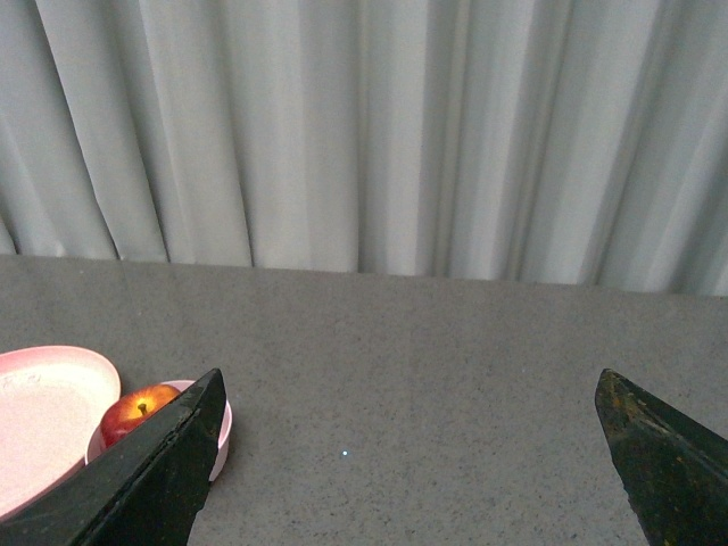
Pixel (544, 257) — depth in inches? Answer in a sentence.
Relative to the camera, pixel (544, 257) sits at a depth of 28.4 in.

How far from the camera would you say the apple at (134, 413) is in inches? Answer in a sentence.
From the viewpoint of this photo, the apple at (134, 413) is 14.2 in away.

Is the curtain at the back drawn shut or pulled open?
It is drawn shut across the whole background.

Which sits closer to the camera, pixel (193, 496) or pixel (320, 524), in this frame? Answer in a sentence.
Out of pixel (193, 496) and pixel (320, 524), closest to the camera is pixel (193, 496).

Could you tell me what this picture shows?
A red and yellow apple sits in a small pink bowl beside a larger pale pink dish on a speckled grey surface, with a grey curtain behind and two dark gripper fingers in the foreground.

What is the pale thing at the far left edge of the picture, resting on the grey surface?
A pale pink dish

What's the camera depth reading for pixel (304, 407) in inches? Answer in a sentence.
The picture puts pixel (304, 407) at a depth of 19.0 in.

